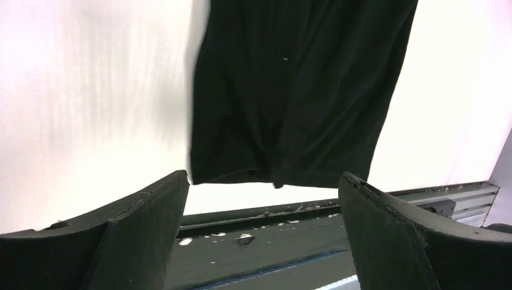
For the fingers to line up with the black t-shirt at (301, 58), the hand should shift 4 cm right.
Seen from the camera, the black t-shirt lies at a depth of 24 cm.
